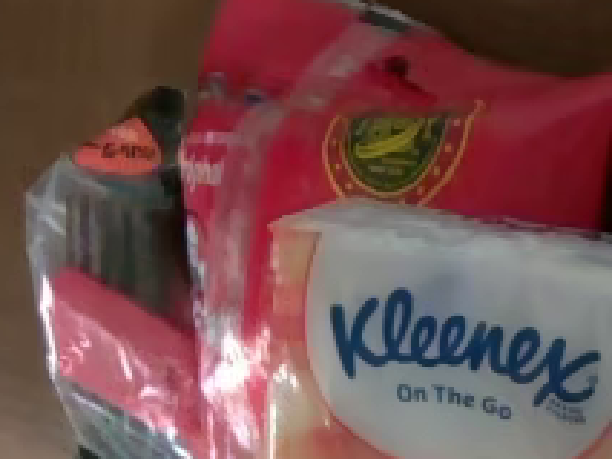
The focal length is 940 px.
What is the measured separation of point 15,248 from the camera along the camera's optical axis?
34.7cm

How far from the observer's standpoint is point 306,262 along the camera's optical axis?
0.354ft

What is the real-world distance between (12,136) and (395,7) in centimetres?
19.0

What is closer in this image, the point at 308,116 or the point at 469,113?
the point at 469,113

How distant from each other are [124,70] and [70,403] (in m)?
0.10

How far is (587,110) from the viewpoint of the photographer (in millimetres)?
125

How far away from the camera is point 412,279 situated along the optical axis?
0.334ft

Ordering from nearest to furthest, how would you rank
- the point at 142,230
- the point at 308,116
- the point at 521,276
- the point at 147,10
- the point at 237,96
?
the point at 521,276
the point at 308,116
the point at 237,96
the point at 142,230
the point at 147,10

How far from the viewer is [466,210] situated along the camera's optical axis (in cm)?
13.2

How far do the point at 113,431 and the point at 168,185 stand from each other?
0.218ft

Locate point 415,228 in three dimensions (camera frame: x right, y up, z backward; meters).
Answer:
(0.013, 0.000, -0.110)

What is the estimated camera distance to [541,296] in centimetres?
9.5

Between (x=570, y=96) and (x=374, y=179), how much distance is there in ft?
0.11

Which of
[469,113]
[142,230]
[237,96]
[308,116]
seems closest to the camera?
[469,113]

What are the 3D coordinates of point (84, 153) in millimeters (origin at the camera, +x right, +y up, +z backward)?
(-48, 17, -217)

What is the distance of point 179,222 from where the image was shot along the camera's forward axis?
0.710 feet

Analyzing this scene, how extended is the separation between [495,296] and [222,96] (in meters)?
0.11

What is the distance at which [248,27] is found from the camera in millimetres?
201

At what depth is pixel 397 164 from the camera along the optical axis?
0.14m

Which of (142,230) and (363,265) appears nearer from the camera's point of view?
(363,265)

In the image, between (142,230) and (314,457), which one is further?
(142,230)

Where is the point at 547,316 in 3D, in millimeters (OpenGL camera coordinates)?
(25, -9, -95)
